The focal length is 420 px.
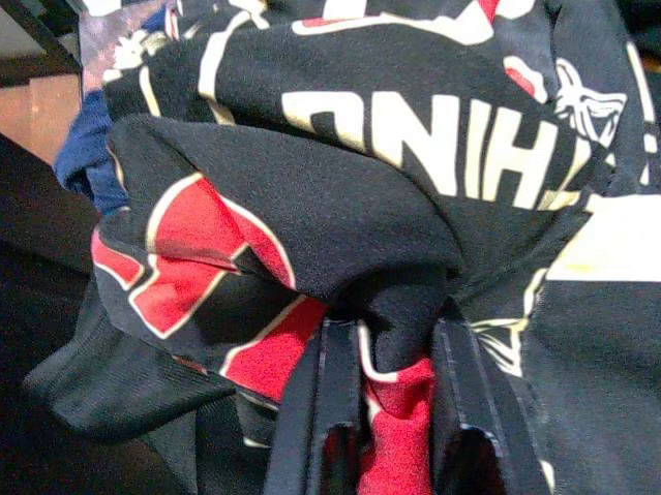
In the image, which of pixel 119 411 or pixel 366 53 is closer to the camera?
pixel 366 53

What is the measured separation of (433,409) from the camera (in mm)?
80

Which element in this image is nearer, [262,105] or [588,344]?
[262,105]

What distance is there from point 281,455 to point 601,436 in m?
0.085

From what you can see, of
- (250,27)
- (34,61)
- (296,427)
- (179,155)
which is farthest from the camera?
(34,61)

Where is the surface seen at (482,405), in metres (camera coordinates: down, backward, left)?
(0.026, -0.069, -0.025)

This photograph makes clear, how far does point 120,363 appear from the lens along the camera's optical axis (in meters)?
0.137

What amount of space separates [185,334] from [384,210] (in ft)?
0.204

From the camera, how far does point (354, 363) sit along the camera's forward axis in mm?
76

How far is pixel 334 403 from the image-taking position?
0.070 meters

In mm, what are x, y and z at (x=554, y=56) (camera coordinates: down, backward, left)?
(-57, -126, -67)

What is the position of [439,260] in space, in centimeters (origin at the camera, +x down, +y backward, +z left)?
(0.3, -8.1, -2.1)

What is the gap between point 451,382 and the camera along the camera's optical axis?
0.240 feet

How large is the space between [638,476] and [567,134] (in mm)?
89

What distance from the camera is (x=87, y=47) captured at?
0.886 meters

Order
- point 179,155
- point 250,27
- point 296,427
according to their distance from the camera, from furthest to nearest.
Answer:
point 250,27
point 179,155
point 296,427

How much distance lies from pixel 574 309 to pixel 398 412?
6.0 cm

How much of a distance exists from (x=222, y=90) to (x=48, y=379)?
0.387 feet

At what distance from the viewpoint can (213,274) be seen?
0.101 m

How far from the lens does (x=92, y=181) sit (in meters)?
0.191

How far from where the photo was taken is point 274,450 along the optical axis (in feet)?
0.217

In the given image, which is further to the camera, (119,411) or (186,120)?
(119,411)

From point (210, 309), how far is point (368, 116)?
0.059 meters
